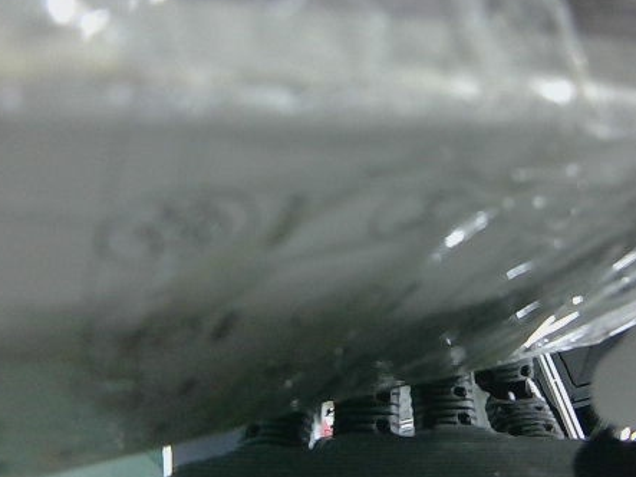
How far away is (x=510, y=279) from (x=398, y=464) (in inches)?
1.14

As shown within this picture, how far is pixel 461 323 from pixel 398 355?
12 mm

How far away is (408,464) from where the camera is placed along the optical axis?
0.282 ft

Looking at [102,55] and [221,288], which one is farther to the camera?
[221,288]

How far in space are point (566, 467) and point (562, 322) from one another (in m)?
0.04

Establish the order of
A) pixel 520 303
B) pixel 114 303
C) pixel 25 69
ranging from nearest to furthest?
1. pixel 25 69
2. pixel 114 303
3. pixel 520 303

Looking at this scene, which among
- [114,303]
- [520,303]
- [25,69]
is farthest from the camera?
[520,303]

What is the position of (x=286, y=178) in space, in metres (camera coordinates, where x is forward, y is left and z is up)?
(0.058, 0.003, 0.005)

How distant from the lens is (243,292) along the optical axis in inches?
2.93

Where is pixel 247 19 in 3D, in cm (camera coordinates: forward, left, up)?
(5.2, 0.5, 1.7)

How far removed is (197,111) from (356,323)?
1.93 inches

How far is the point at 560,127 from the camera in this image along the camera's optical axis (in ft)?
0.20

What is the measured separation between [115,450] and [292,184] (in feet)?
0.25

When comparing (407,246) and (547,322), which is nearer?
(407,246)

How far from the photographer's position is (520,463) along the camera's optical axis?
87mm

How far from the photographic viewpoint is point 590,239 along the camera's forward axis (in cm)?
8.4

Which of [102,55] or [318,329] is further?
[318,329]

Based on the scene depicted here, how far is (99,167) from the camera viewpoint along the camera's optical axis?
0.168 feet

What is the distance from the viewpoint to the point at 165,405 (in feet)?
0.33

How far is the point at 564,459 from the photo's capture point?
0.09 m

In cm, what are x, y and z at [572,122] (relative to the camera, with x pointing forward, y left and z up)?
(6.0, -2.3, 1.1)

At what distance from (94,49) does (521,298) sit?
0.07m

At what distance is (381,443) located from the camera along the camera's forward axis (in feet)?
0.30
